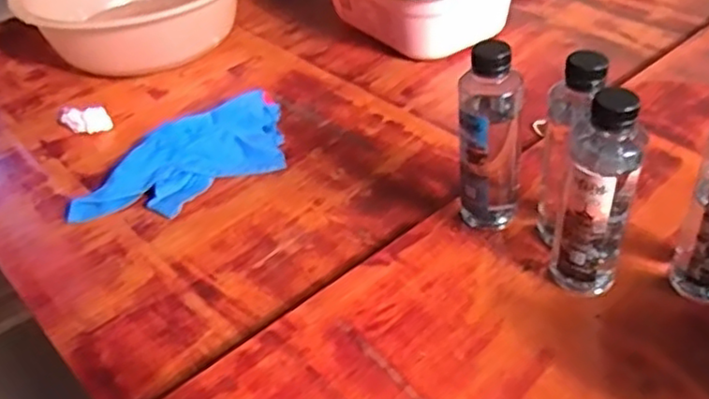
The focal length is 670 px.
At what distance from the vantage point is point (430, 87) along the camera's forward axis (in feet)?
2.866

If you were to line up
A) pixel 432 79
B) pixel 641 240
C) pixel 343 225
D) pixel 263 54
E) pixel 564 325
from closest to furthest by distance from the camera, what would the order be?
pixel 564 325 < pixel 641 240 < pixel 343 225 < pixel 432 79 < pixel 263 54

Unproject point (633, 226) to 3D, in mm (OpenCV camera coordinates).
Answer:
(259, 25, 610)

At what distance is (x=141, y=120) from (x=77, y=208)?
195mm

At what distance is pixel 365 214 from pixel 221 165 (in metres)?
0.185

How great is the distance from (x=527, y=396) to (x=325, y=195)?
0.315 m

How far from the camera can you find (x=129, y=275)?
0.648 metres

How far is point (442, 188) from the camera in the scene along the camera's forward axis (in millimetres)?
713

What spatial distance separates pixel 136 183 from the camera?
736 millimetres

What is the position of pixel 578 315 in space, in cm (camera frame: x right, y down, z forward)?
(18.3, 9.5, 53.9)

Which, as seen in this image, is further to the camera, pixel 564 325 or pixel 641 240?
pixel 641 240

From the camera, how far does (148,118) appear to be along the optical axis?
88.4cm

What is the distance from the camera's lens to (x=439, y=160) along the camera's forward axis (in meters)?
0.749

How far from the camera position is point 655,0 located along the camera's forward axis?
1015mm

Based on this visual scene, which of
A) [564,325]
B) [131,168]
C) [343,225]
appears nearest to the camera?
[564,325]

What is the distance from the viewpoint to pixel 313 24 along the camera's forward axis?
104.2 cm

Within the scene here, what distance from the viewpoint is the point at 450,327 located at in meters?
0.539

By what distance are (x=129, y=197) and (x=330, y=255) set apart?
9.47 inches

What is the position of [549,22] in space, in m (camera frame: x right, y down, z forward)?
(0.293, -0.267, 0.997)

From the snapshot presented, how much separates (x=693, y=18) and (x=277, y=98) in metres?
0.622

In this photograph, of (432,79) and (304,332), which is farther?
(432,79)

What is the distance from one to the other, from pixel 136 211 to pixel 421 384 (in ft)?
1.245

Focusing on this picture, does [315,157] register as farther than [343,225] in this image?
Yes
